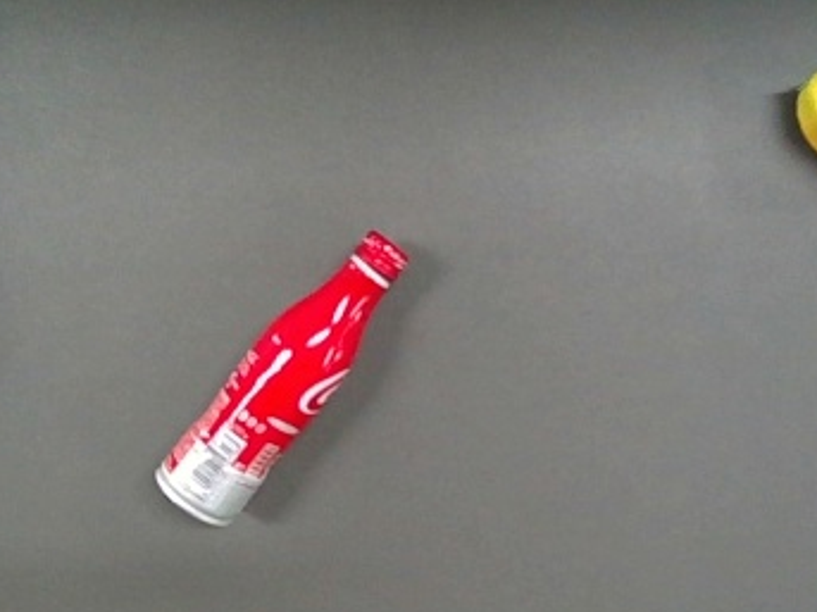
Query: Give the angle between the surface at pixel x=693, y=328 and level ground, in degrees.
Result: 0 deg
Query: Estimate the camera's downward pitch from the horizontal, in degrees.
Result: 88 deg
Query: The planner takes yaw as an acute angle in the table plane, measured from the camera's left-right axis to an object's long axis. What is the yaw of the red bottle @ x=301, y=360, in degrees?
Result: 51 deg
